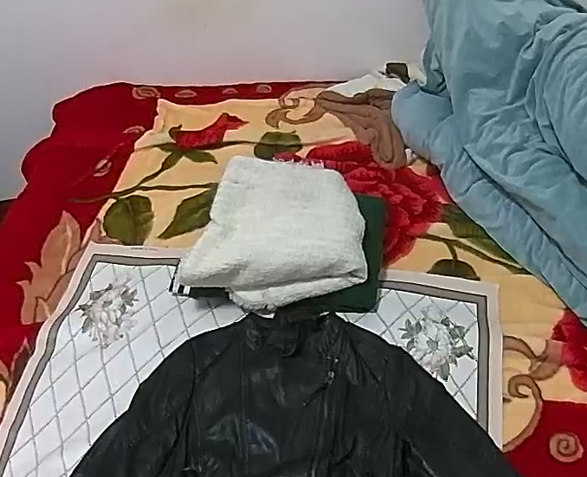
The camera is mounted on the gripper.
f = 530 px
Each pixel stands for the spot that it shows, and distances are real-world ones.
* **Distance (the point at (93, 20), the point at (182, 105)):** 0.38 m
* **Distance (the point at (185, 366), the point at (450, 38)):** 0.94 m
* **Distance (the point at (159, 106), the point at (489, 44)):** 0.86 m
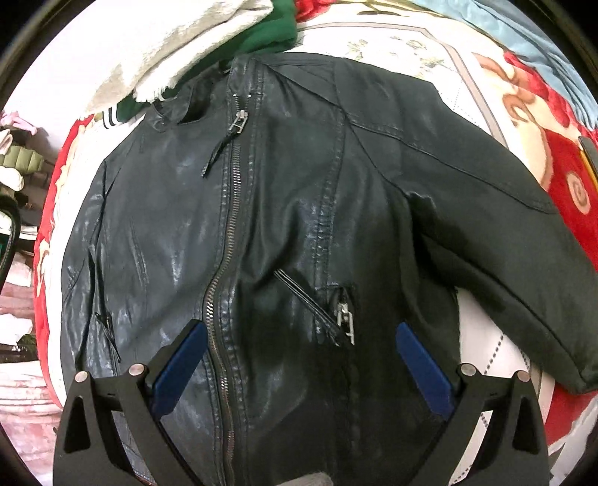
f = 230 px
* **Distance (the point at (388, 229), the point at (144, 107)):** 0.46 m
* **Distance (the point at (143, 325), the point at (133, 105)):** 0.39 m
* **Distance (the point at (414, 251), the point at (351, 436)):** 0.16 m
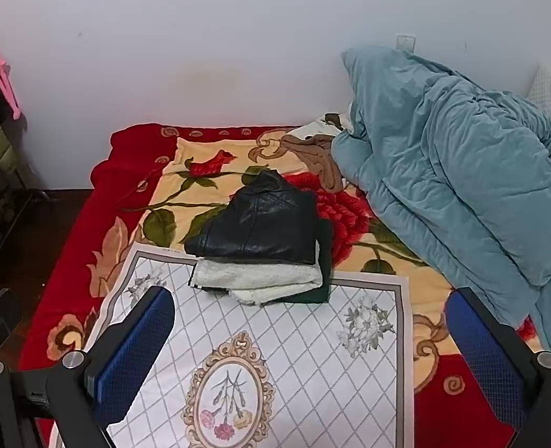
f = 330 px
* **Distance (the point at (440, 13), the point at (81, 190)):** 2.03 m
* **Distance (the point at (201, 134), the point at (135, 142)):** 0.30 m
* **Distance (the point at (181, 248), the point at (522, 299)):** 0.98 m
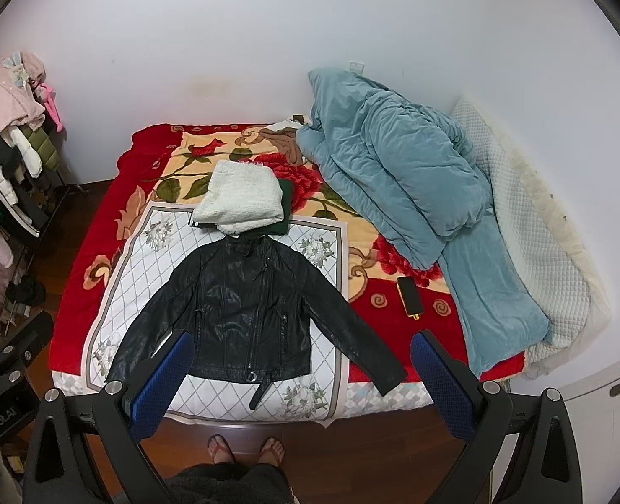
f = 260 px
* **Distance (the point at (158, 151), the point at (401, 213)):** 1.20 m
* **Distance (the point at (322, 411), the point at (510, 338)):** 0.71 m
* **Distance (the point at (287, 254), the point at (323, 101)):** 0.84 m
